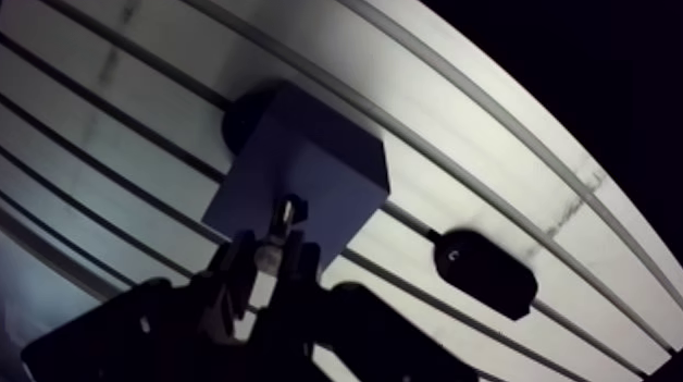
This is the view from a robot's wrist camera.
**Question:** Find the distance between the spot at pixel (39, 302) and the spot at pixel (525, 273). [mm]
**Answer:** 481

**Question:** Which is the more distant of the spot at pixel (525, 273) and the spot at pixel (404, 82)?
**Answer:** spot at pixel (525, 273)

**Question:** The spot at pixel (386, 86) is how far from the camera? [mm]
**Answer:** 253

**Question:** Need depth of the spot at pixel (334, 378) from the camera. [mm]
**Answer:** 377

